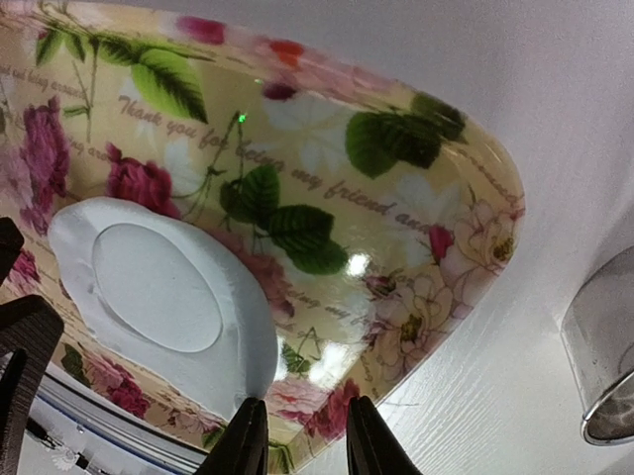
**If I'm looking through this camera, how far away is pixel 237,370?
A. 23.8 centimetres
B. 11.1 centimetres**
B.

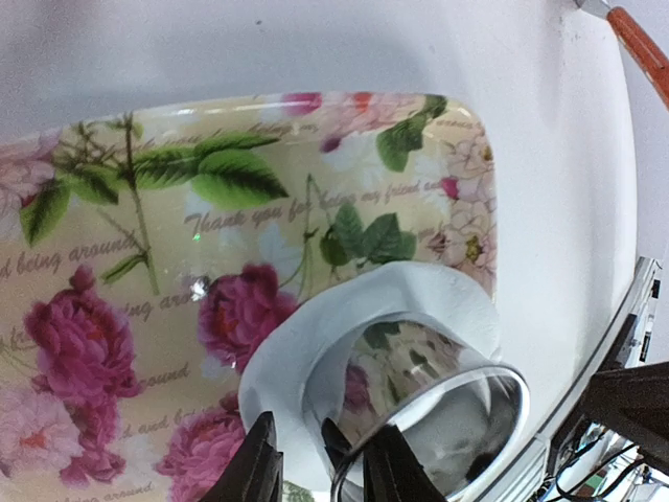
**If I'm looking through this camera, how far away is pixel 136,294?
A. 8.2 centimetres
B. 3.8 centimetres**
A.

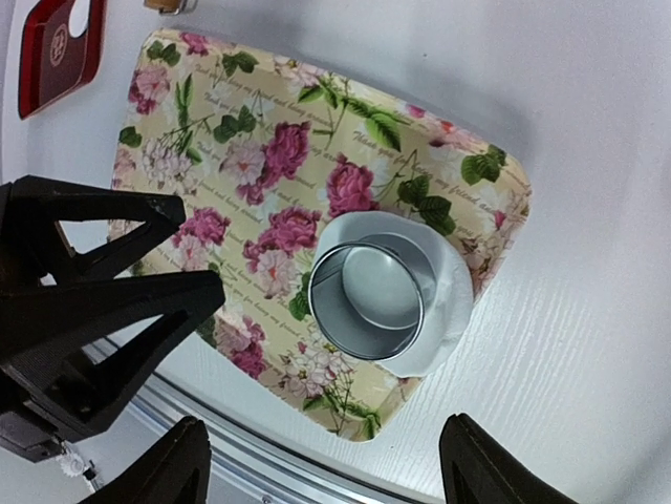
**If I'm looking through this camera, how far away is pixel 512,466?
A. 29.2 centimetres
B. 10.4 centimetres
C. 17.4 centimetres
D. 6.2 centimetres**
D.

